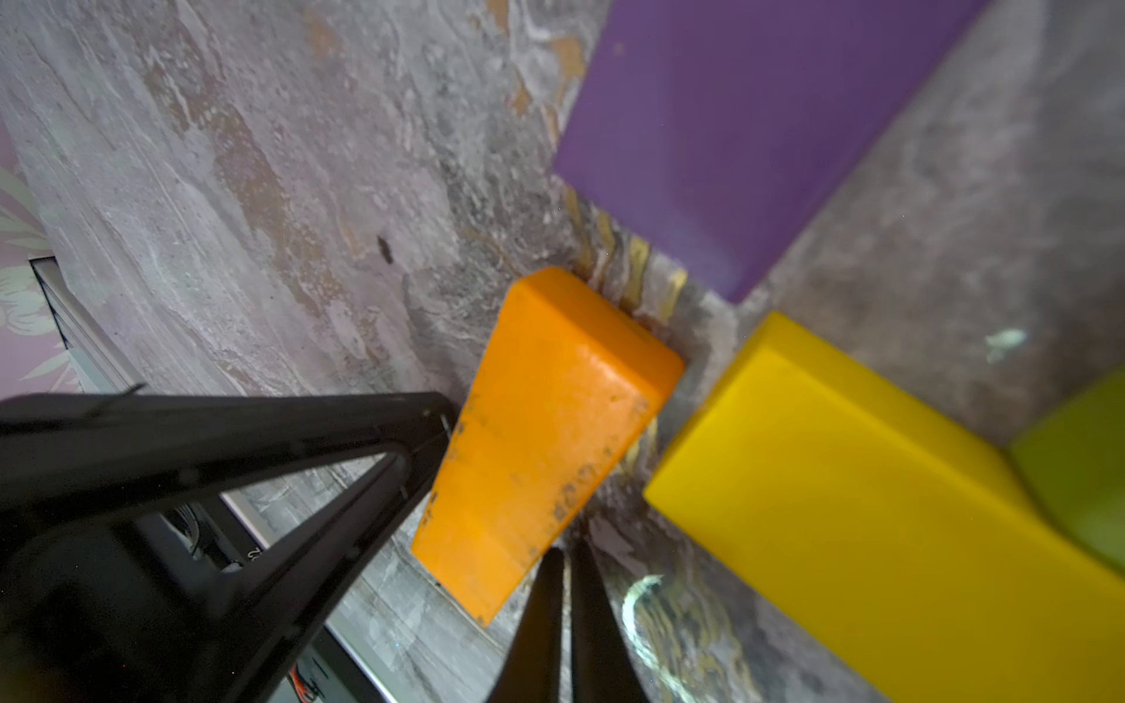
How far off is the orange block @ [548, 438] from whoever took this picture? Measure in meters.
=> ~0.067m.
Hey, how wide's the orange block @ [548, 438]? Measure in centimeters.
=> ~2.8cm.
